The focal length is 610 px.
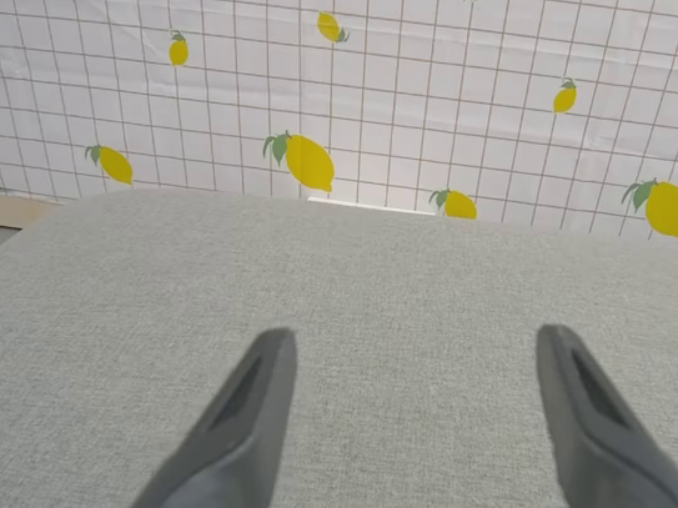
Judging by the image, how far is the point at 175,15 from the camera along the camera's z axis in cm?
97.5

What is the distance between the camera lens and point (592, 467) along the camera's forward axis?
0.309ft

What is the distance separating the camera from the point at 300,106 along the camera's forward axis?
100.5 cm

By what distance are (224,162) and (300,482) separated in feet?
2.868

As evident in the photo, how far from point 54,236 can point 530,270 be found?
34.9 centimetres

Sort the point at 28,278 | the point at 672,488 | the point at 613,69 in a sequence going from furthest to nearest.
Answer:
the point at 613,69 → the point at 28,278 → the point at 672,488

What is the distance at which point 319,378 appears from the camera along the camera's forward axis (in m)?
0.314

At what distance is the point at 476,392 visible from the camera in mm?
305

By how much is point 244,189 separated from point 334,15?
0.325 m

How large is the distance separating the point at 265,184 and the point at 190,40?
247 millimetres

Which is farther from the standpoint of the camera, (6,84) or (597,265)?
(6,84)

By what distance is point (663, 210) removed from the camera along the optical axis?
0.961 meters

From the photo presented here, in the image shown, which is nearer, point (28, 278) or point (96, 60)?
point (28, 278)

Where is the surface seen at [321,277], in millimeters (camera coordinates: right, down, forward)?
(-12, 15, 406)

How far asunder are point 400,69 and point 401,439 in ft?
2.519

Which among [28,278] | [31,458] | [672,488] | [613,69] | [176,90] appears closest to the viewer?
[672,488]

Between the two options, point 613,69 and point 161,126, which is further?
point 161,126

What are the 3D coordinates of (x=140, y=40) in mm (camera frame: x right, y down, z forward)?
(-307, -332, 1004)

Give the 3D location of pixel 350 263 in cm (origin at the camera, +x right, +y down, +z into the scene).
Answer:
(0.8, 0.6, 42.3)

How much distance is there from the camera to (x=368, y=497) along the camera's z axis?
25.0 cm

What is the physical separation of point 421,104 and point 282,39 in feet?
0.757

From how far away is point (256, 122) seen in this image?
3.383ft

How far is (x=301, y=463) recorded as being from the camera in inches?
10.45
